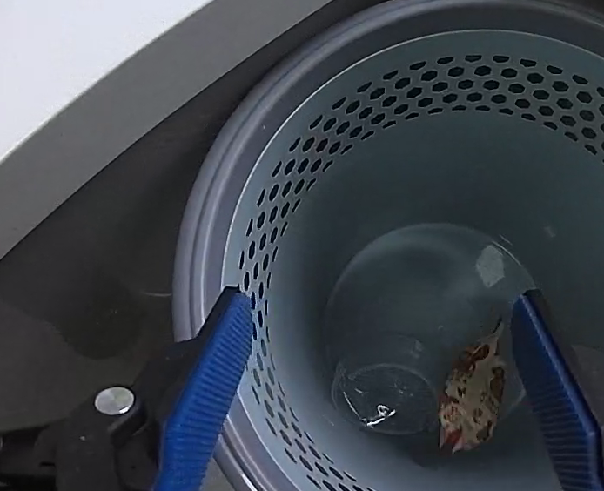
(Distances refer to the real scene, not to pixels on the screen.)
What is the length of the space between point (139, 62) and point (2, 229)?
0.071 meters

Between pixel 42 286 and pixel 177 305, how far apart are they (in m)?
0.060

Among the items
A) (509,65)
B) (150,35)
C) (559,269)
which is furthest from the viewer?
(559,269)

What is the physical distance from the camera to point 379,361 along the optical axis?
15.54 inches

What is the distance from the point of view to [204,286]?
191 millimetres

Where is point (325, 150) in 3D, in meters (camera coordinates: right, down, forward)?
(0.012, -0.048, 0.269)

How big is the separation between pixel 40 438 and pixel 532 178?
1.079ft

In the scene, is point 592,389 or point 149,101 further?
point 149,101

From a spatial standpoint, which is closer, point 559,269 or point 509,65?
point 509,65

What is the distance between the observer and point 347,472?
25.2cm

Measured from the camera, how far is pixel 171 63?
0.505ft

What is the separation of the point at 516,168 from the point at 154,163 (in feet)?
0.786

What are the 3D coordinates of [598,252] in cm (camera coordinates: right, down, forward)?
(19.5, 1.0, 31.6)

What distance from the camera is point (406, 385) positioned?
14.92 inches

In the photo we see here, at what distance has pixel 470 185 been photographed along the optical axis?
14.61 inches

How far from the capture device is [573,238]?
33.6 cm

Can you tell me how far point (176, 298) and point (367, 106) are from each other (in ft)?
0.445

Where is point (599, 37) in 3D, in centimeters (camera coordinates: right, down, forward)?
(13.6, -9.3, 20.4)

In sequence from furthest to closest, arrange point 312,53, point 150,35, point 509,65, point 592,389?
1. point 509,65
2. point 312,53
3. point 150,35
4. point 592,389

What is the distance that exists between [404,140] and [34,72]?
220 mm

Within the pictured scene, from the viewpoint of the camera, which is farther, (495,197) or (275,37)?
(495,197)

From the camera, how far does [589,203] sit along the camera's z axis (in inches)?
11.94

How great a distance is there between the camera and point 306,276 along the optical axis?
1.158ft
